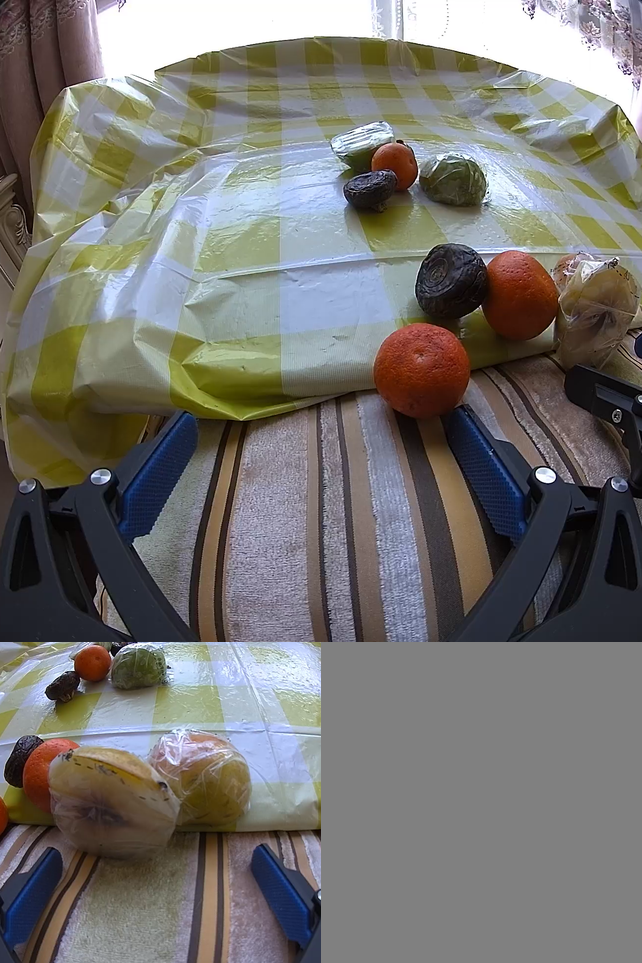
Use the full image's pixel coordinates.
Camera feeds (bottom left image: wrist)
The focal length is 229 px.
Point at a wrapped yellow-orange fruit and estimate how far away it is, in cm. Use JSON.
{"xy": [200, 777], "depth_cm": 10.6}
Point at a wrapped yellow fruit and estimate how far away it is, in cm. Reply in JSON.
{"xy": [114, 802], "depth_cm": 9.1}
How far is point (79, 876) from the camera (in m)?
0.100
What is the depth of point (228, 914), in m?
0.080
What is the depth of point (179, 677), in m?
0.211
